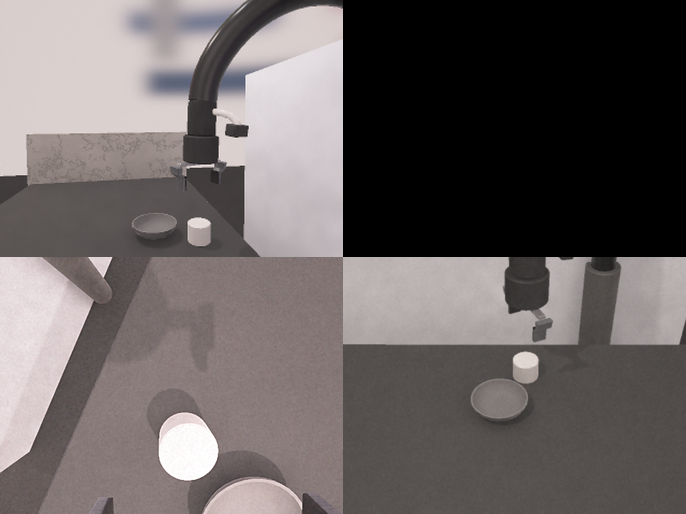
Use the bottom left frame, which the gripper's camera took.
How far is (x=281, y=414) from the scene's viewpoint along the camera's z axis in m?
0.242

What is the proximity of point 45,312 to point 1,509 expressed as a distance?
992 mm

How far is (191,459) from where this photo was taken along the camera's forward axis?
7.89 inches

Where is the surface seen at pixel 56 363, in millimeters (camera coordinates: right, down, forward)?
(-453, -86, 939)

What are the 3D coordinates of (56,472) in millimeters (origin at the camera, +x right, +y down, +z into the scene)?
(-116, 88, 241)

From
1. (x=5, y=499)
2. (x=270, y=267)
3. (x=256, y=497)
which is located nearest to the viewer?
(x=270, y=267)

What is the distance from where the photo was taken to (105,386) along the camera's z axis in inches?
9.11

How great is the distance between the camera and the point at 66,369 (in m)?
1.048

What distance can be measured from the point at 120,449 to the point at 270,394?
0.528 ft

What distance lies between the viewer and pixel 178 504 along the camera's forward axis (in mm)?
250

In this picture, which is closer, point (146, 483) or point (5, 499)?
point (146, 483)

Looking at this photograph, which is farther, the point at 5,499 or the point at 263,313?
the point at 5,499

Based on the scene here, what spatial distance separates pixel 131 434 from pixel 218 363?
0.112m

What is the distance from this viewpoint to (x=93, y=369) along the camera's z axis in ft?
3.456

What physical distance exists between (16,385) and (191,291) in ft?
2.331

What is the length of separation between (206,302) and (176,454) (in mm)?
142

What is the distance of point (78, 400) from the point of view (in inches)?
42.01

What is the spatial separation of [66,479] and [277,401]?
0.747 feet

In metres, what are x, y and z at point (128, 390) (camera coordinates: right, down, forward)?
(-0.042, 0.005, 0.233)

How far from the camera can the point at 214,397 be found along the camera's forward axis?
0.779 ft

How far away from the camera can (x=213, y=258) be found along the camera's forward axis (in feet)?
0.726

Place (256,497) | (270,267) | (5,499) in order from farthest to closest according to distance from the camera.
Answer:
(5,499), (256,497), (270,267)
